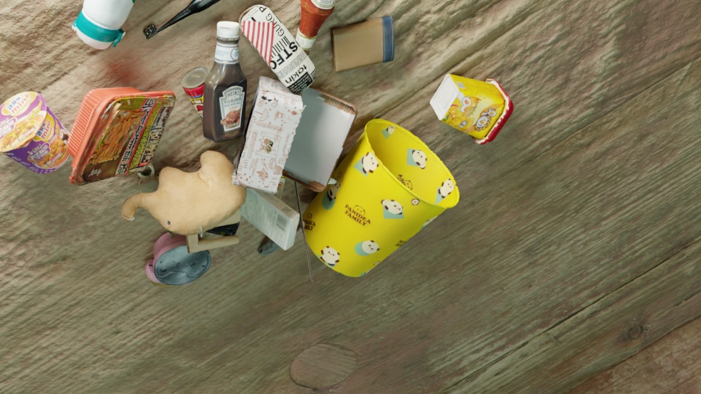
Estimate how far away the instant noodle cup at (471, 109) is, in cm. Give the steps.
Opposite edges: (440, 84), (505, 123)
Actual span ≈ 15.2 cm
Span in pixels = sqrt((505 - 440)^2 + (123 - 84)^2) = 76 px
Focal length ≈ 650 px
Distance = focal length * actual span / span in pixels = 650 * 15.2 / 76 = 130.0 cm
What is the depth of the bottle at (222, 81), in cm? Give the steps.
Opposite edges: (227, 21), (223, 141)
Actual span ≈ 19.8 cm
Span in pixels = sqrt((227 - 223)^2 + (141 - 21)^2) = 120 px
Distance = focal length * actual span / span in pixels = 650 * 19.8 / 120 = 107.2 cm
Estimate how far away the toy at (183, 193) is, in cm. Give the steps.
Opposite edges: (121, 213), (233, 169)
Actual span ≈ 21.6 cm
Span in pixels = sqrt((233 - 121)^2 + (213 - 169)^2) = 120 px
Distance = focal length * actual span / span in pixels = 650 * 21.6 / 120 = 117.0 cm
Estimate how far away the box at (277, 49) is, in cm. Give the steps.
Opposite edges: (247, 9), (308, 86)
Actual span ≈ 16.5 cm
Span in pixels = sqrt((308 - 247)^2 + (86 - 9)^2) = 98 px
Distance = focal length * actual span / span in pixels = 650 * 16.5 / 98 = 109.4 cm
